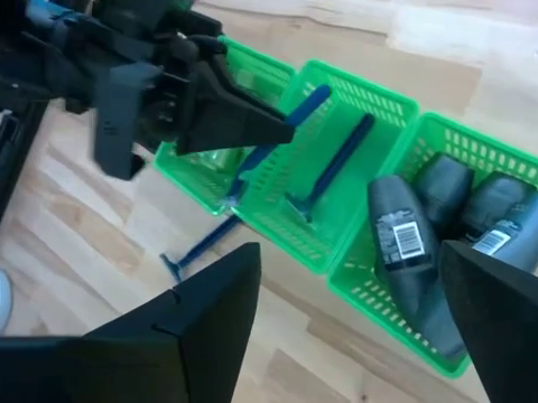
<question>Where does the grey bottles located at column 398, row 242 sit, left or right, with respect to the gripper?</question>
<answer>right</answer>
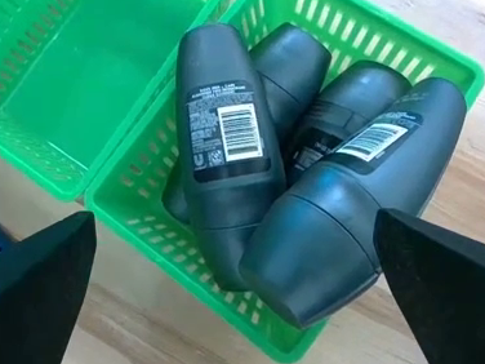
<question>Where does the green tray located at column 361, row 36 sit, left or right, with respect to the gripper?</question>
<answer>right</answer>
